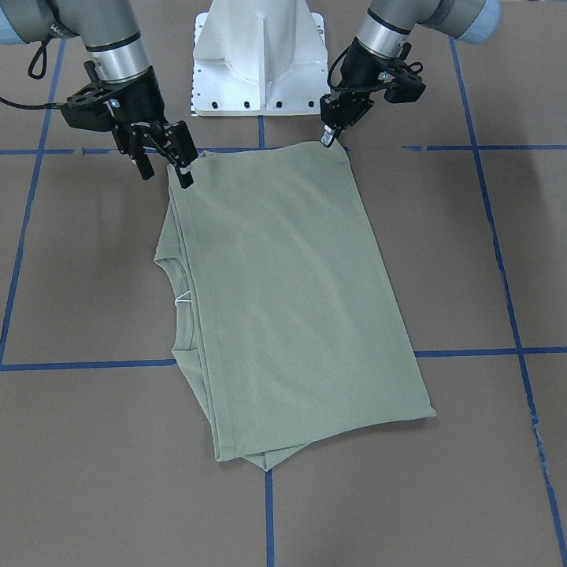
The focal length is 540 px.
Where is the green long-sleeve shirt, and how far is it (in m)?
(300, 338), 0.846 m
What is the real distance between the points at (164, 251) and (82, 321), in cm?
16.8
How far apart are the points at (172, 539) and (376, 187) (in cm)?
64.8
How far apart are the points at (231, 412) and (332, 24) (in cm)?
82.4
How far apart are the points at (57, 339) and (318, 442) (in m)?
0.429
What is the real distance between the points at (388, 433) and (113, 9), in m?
0.673
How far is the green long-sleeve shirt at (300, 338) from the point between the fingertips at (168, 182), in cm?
32.4
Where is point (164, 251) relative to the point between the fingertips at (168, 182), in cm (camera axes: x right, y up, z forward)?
-1.5, -10.8, 2.9
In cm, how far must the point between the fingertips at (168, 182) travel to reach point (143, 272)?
15.1
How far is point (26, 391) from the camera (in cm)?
79.9
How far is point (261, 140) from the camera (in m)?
1.007
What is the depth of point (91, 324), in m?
0.845
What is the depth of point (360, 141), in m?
1.019
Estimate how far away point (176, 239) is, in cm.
90.2
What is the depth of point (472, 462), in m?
0.782
